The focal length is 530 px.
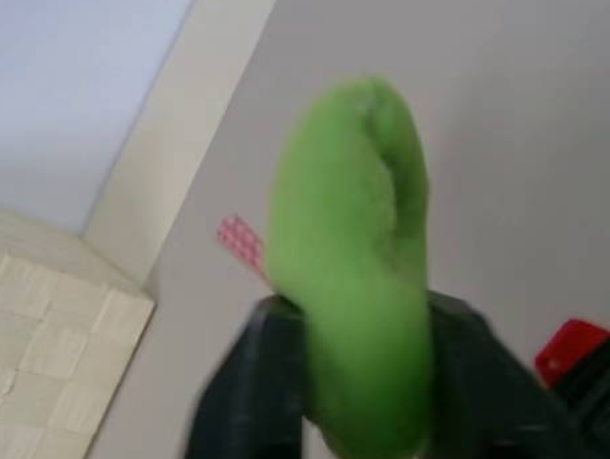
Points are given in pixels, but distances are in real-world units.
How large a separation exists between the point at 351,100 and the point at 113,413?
33.3 cm

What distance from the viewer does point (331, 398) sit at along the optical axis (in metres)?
0.076

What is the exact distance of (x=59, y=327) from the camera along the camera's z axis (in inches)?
12.82

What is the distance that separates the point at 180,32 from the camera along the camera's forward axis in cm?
56.1

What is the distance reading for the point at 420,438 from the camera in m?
0.077

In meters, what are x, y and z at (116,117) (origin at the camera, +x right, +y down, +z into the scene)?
(-0.192, -0.114, 0.544)

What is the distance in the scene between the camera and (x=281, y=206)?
83mm

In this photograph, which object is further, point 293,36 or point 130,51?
point 130,51

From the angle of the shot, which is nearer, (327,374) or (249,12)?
(327,374)

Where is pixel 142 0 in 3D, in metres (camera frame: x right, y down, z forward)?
(-0.163, -0.231, 0.542)

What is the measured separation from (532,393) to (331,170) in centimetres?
4.1

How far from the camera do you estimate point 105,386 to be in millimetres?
347

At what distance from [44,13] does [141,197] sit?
0.203m

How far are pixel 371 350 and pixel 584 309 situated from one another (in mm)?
110

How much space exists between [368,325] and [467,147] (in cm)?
16.4

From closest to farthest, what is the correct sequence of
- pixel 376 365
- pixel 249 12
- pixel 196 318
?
pixel 376 365, pixel 196 318, pixel 249 12

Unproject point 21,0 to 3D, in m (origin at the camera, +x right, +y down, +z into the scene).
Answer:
(-0.257, -0.208, 0.488)

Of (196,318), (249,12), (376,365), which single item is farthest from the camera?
(249,12)

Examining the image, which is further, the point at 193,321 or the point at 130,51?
the point at 130,51

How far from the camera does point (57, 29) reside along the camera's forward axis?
50.6cm

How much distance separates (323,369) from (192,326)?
26.1cm

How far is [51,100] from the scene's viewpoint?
1.676 feet

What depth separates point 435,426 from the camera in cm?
7.6
